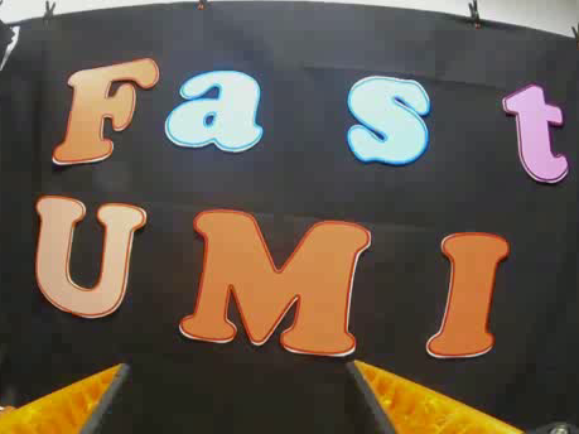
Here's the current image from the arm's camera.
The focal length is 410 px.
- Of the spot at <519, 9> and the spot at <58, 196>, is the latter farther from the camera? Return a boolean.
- False
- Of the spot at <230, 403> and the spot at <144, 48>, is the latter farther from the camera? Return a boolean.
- True
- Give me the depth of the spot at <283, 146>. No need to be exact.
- About 35 inches.
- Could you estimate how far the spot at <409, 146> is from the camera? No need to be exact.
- About 34 inches.
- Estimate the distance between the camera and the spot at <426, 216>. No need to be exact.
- About 33 inches.
